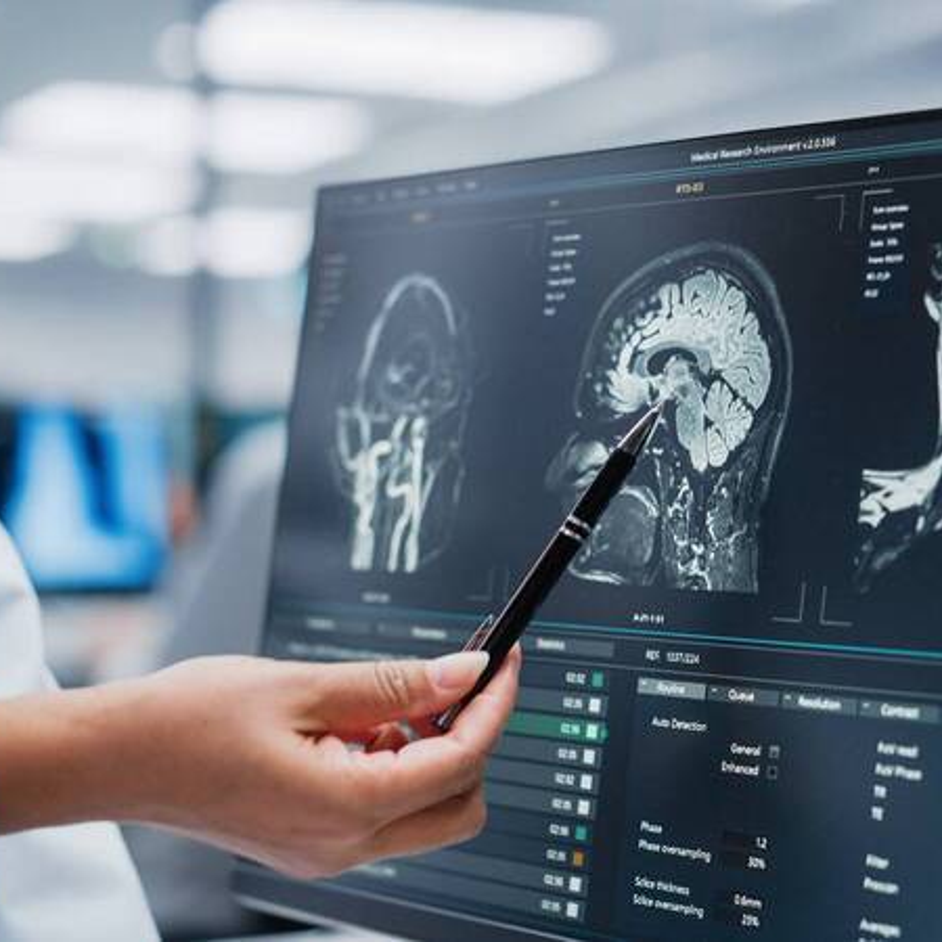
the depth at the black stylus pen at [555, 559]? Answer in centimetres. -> about 74.4 centimetres
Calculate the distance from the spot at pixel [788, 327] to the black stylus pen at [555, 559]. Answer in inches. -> about 4.1 inches
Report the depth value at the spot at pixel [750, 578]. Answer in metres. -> about 0.747 metres
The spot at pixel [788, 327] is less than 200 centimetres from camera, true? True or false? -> true
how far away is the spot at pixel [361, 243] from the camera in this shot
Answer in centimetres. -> about 87.9 centimetres
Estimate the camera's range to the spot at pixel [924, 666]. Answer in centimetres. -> about 70.8 centimetres
